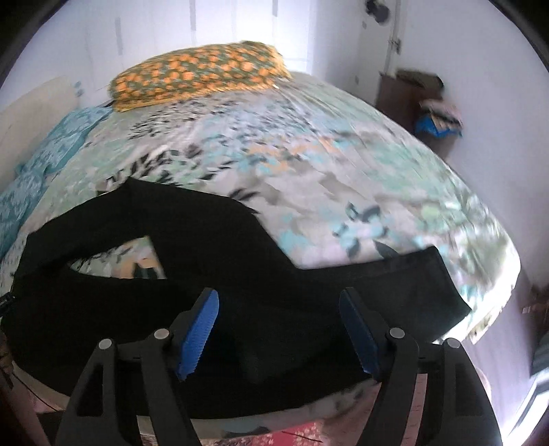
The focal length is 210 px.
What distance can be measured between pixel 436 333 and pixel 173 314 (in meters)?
0.321

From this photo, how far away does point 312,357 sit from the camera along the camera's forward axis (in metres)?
0.188

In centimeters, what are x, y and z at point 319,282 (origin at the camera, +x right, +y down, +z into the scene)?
(5.0, 5.5, 24.1)

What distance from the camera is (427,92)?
109.1 centimetres

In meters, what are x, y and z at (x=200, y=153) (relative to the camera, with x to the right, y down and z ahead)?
(-0.182, -0.197, 0.456)

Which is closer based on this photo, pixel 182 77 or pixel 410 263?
pixel 410 263

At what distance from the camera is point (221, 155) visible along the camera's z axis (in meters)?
0.446

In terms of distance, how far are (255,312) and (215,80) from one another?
1.049m

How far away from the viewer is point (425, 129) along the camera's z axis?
4.000 feet

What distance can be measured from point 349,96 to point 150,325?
109.4 centimetres

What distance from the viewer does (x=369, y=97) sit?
221.2 centimetres

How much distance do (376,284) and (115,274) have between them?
0.369m

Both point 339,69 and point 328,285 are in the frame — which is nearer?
point 328,285

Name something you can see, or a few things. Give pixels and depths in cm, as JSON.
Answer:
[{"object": "dark side table", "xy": [412, 100], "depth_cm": 119.9}, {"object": "orange-patterned pillow", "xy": [199, 75], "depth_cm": 74.0}, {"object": "pants", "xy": [213, 274], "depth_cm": 25.5}]

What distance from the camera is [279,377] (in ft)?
0.575

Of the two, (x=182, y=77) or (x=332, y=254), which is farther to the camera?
(x=182, y=77)

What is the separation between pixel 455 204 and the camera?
0.349 meters

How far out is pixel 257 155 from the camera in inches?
17.39
